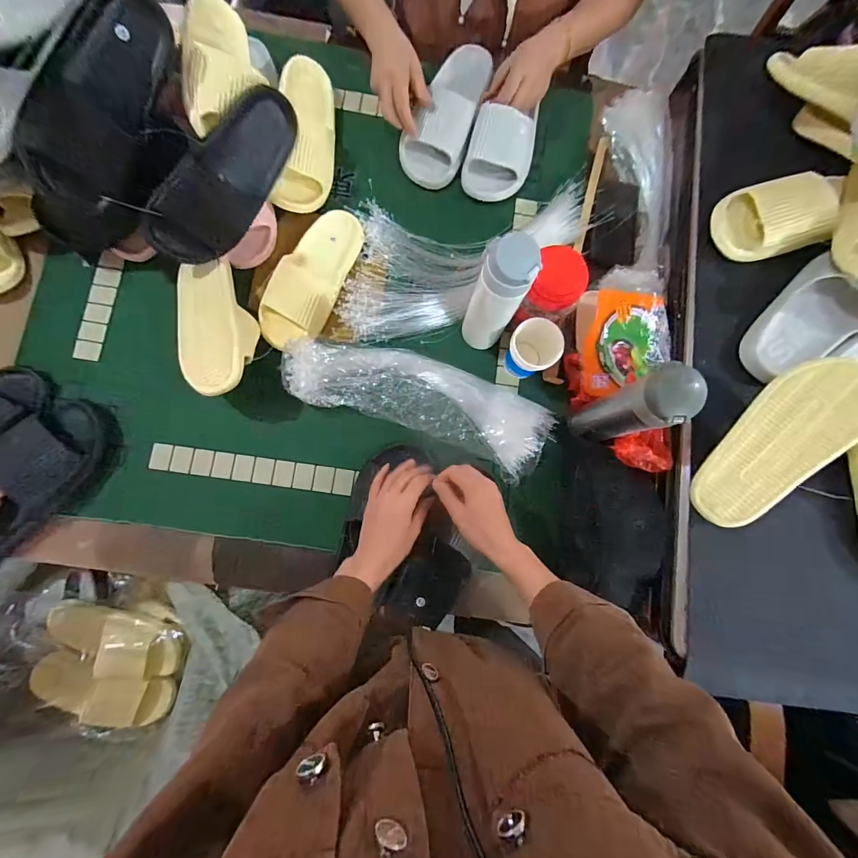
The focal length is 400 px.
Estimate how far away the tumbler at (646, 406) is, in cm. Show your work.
Edge pixels: (587, 438), (699, 372)
Real size across the view ≈ 16.9 cm
Apparent size = sqrt((699 - 587)^2 + (438 - 372)^2) = 130 px
Distance from the camera = focal length * real size / apparent size = 400 * 16.9 / 130 = 52.0 cm
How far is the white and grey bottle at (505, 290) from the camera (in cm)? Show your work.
Edge pixels: (524, 231), (470, 347)
Real size across the view ≈ 17.6 cm
Apparent size = sqrt((524 - 470)^2 + (347 - 231)^2) = 128 px
Distance from the camera = focal length * real size / apparent size = 400 * 17.6 / 128 = 55.0 cm
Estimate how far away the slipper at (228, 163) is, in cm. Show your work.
Edge pixels: (287, 99), (164, 256)
Real size across the view ≈ 28.7 cm
Apparent size = sqrt((287 - 164)^2 + (256 - 99)^2) = 199 px
Distance from the camera = focal length * real size / apparent size = 400 * 28.7 / 199 = 57.7 cm
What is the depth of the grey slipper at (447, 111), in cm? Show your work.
Edge pixels: (469, 44), (419, 187)
Real size across the view ≈ 25.8 cm
Apparent size = sqrt((469 - 419)^2 + (187 - 44)^2) = 151 px
Distance from the camera = focal length * real size / apparent size = 400 * 25.8 / 151 = 68.3 cm
